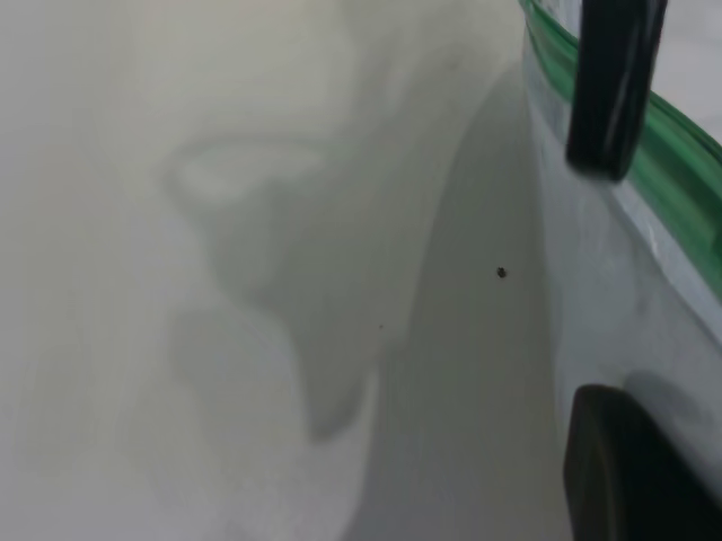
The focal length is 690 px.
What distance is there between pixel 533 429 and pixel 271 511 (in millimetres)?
109

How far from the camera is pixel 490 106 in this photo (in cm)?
34.8

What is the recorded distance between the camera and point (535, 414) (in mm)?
286

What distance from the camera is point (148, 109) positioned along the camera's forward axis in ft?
1.045

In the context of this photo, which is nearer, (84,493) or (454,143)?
(84,493)

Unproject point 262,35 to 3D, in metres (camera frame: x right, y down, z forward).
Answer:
(-0.053, -0.121, 0.344)

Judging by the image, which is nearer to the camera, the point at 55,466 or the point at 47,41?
the point at 55,466

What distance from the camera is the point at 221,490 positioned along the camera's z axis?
25.3 cm

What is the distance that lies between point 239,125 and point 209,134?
0.048 ft

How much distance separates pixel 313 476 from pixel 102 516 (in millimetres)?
75

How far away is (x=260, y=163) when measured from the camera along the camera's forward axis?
1.035 ft

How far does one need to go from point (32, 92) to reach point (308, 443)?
200mm

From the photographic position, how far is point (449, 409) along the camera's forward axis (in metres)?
0.282

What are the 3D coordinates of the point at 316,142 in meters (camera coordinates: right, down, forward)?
(-0.024, -0.064, 0.324)

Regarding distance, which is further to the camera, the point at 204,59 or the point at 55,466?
the point at 204,59

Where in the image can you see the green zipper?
[678,169]

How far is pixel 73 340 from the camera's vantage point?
0.272m

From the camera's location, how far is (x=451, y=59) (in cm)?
35.7
